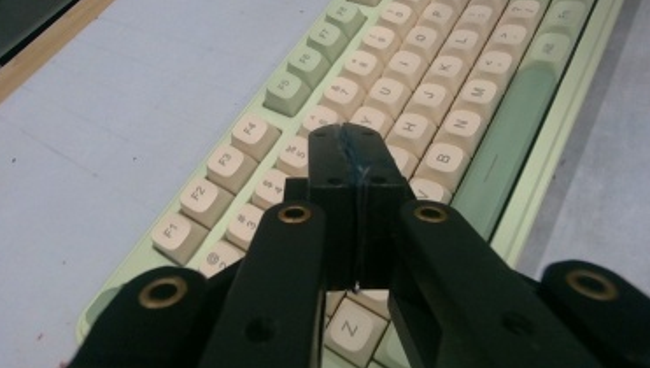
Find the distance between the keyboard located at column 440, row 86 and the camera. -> roughly 17.3 centimetres
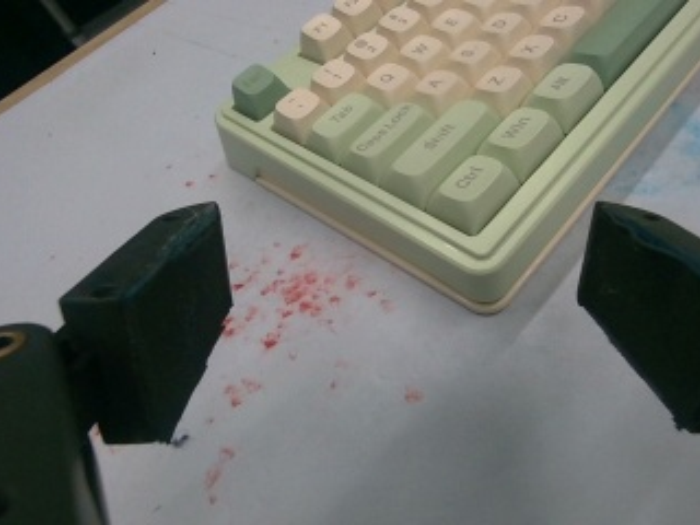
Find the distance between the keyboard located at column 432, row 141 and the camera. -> roughly 14.6 centimetres
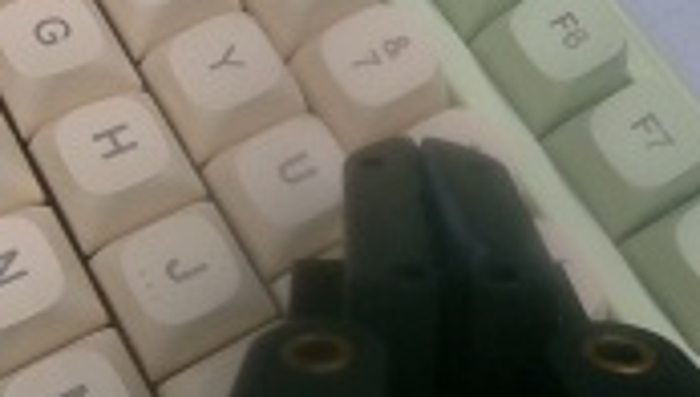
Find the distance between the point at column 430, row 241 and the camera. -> roughly 8.7 centimetres
